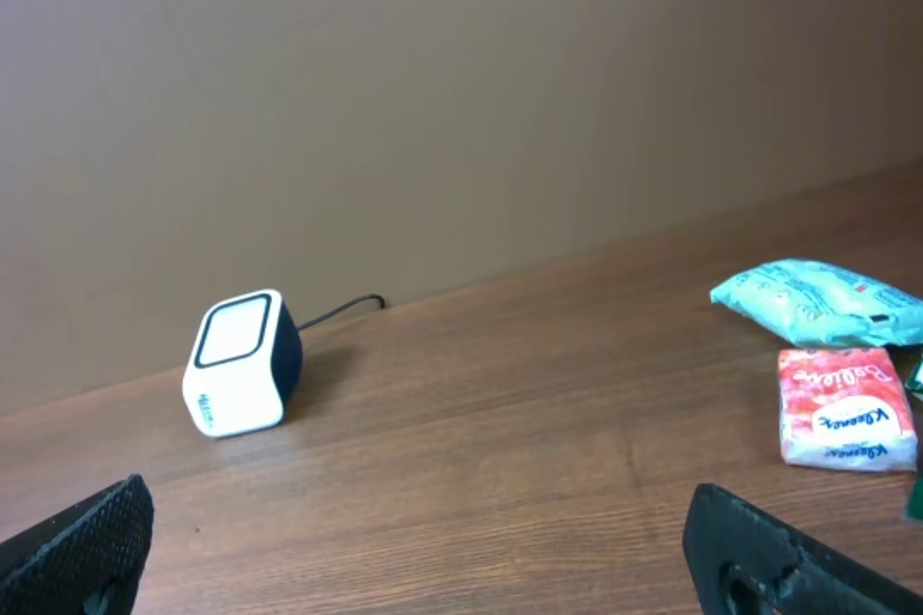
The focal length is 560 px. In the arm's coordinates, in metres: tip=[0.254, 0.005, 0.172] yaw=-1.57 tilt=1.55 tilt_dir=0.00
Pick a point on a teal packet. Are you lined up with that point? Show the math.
Teal packet: pixel (821, 304)
Going straight down, the gripper lands: below the image
Gap right in the image ~ 0.224 m
Gap up in the image ~ 0.254 m
Image right, in the arm's axes = (cos(yaw), sin(yaw)) = (cos(-1.57), sin(-1.57)) = (0.001, -1.000)
Image up, in the arm's axes = (-sin(yaw), cos(yaw)) = (1.000, 0.001)
Move = gap right * image right + gap up * image up = 0.224 * (0.001, -1.000) + 0.254 * (1.000, 0.001) = (0.254, -0.224) m
Goal = tip + move = (0.254, 0.005) + (0.254, -0.224) = (0.508, -0.219) m
Length of the move = sqrt(0.254**2 + (-0.224)**2) = 0.339 m
Lined up (within 0.02 m)? 0.339 >= 0.02, so no
